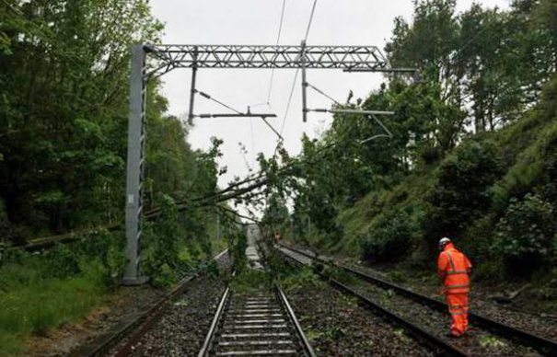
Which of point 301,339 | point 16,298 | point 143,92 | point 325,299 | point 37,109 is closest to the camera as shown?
point 301,339

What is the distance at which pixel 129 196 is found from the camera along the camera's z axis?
50.4 ft

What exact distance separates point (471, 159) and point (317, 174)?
228 inches

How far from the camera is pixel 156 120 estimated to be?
26844 millimetres

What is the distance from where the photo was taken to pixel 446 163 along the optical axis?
17.8m

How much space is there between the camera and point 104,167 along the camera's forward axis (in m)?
20.8

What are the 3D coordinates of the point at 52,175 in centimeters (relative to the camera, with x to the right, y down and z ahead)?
(-897, -13, 1962)

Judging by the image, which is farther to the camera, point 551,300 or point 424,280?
point 424,280

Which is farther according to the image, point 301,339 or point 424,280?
point 424,280

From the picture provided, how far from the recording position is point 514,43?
37.3 meters

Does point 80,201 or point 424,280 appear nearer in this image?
point 424,280

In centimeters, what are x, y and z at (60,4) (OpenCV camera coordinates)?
(-817, -653, 1855)

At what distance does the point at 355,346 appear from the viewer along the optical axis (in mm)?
8039

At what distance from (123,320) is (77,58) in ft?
23.7

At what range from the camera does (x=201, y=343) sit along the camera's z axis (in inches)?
331

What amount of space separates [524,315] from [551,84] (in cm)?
1395

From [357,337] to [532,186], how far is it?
8868mm

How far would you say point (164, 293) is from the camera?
1485 cm

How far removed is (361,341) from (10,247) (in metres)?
9.86

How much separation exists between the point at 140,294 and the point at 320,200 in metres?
6.11

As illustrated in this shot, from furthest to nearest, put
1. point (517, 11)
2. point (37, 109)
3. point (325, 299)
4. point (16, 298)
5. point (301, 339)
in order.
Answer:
1. point (517, 11)
2. point (37, 109)
3. point (325, 299)
4. point (16, 298)
5. point (301, 339)

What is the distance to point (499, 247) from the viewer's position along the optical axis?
13.1 metres

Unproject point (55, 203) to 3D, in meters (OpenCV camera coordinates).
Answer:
(-9.20, 1.05, 20.47)
